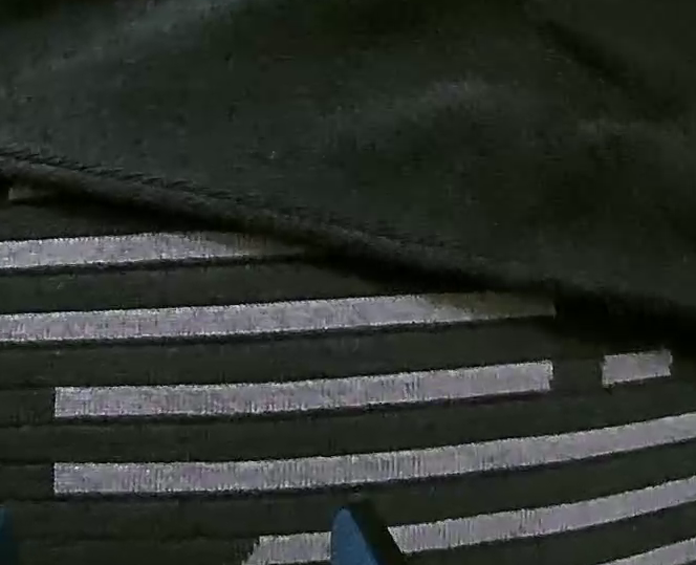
Input: What is the depth value of the spot at x=215, y=190? Measure in cm.
Output: 12.6
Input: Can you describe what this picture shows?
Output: A plain dark cloth with a thick edge lies across the upper part of the view, over a dark surface with light stripes. The tip of something blue, probably part of the gripper, pokes in at the bottom. The scene is rather dimly lit.
Input: Depth estimate for the point near x=282, y=55, please. Measure in cm.
Output: 13.6
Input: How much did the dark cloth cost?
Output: Can't tell from the photo.
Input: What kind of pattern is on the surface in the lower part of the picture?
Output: It has pale grey stripes, some of them broken, on a dark background.
